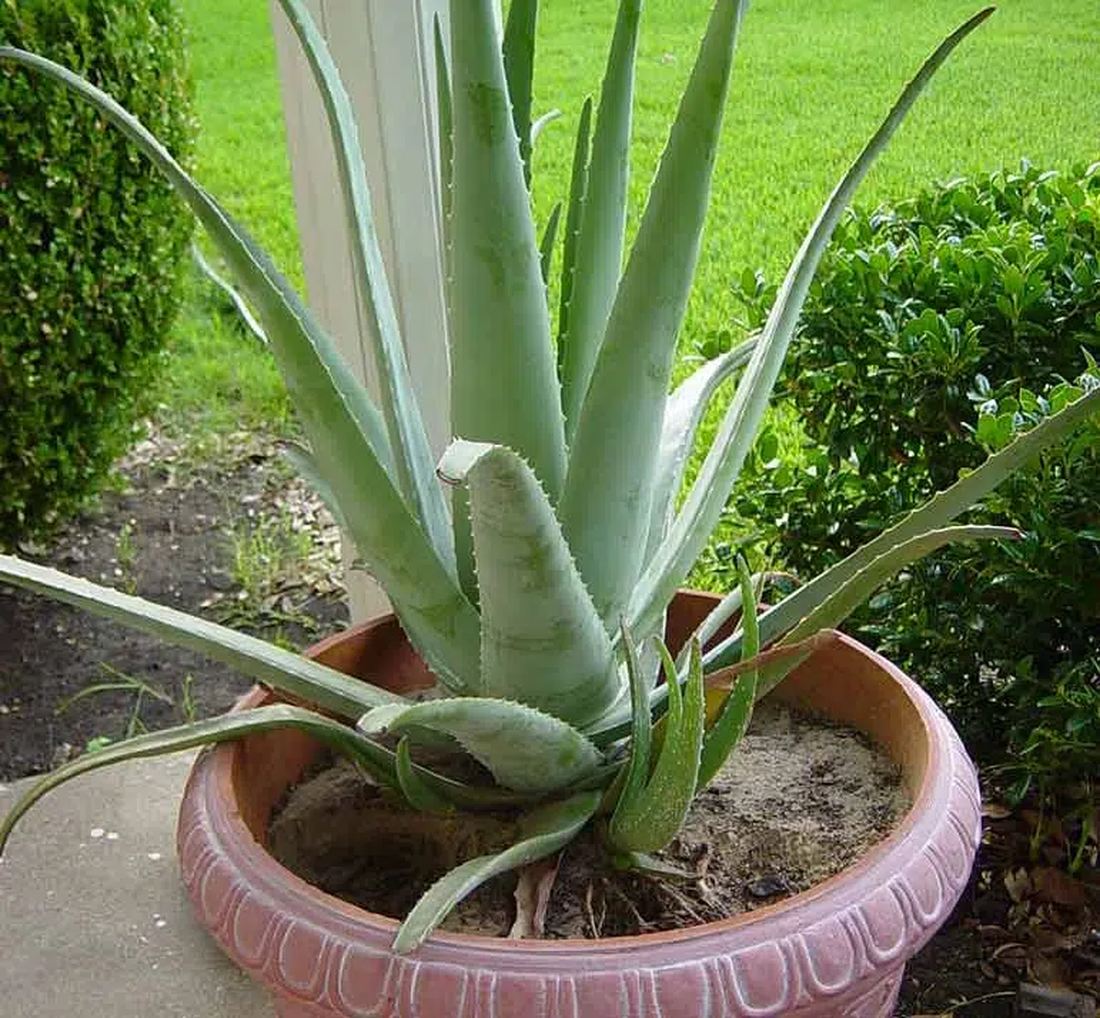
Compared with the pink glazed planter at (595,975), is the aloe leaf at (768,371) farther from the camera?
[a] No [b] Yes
[b]
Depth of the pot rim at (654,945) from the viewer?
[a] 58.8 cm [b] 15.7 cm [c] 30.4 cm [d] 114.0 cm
[d]
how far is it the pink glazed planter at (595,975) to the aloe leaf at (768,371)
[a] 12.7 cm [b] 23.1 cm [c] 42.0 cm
[c]
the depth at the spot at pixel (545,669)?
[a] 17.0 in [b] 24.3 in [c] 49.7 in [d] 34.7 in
[c]
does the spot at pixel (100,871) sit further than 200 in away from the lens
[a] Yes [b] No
[b]
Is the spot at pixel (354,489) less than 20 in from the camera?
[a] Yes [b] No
[b]
